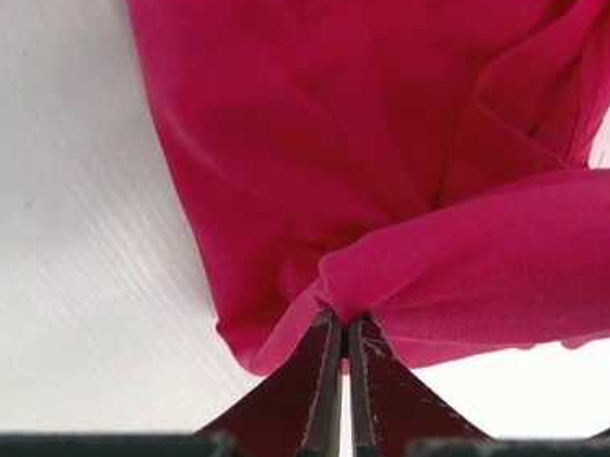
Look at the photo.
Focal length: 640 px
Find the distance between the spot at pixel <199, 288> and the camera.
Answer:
Roughly 28.8 cm.
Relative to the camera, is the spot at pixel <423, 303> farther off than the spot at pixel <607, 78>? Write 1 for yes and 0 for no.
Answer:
0
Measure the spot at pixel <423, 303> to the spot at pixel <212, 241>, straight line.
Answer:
About 13.7 cm apart.
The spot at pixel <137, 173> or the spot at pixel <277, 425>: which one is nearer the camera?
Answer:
I'd say the spot at pixel <277, 425>.
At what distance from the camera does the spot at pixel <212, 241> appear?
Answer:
Maybe 26.6 cm.
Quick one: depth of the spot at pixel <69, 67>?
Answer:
It's about 23.5 cm away.
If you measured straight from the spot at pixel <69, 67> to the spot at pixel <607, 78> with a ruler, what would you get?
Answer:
About 20.2 cm.
